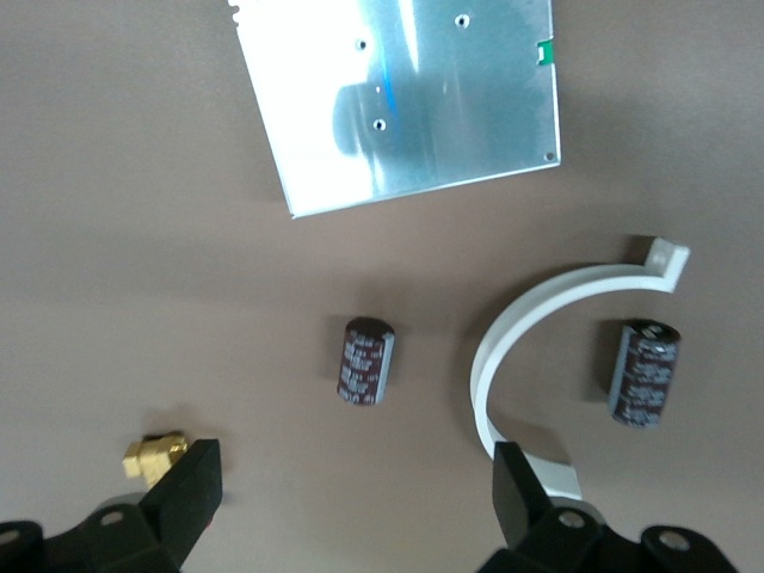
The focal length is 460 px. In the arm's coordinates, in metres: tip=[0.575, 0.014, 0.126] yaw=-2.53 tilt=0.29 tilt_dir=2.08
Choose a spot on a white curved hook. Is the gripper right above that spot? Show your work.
White curved hook: pixel (659, 275)
Spot straight below the gripper: (374, 315)
Gap right in the image ≈ 0.157 m
Gap up in the image ≈ 0.032 m
Image right, in the arm's axes = (cos(yaw), sin(yaw)) = (cos(-2.53), sin(-2.53)) = (-0.819, -0.574)
Image up, in the arm's axes = (-sin(yaw), cos(yaw)) = (0.574, -0.819)
Move = gap right × image right + gap up × image up = 0.157 × (-0.819, -0.574) + 0.032 × (0.574, -0.819) = (-0.110, -0.116) m
Goal = tip + move = (0.575, 0.014) + (-0.110, -0.116) = (0.465, -0.102) m
Distance to move = √((-0.110)² + (-0.116)²) = 0.160 m
Lined up (within 0.02 m)? 0.160 ≥ 0.02, so no
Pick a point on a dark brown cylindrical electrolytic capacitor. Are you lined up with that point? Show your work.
Dark brown cylindrical electrolytic capacitor: pixel (370, 337)
Spot straight below the gripper: (374, 315)
Gap right in the image ≈ -0.002 m
Gap up in the image ≈ -0.005 m
Image right, in the arm's axes = (cos(yaw), sin(yaw)) = (cos(-2.53), sin(-2.53)) = (-0.819, -0.574)
Image up, in the arm's axes = (-sin(yaw), cos(yaw)) = (0.574, -0.819)
Move = gap right × image right + gap up × image up = -0.002 × (-0.819, -0.574) + (-0.005) × (0.574, -0.819) = (-0.001, 0.005) m
Goal = tip + move = (0.575, 0.014) + (-0.001, 0.005) = (0.574, 0.019) m
Distance to move = √((-0.001)² + 0.005²) = 0.005 m
Lined up (within 0.02 m)? 0.005 < 0.02, so yes
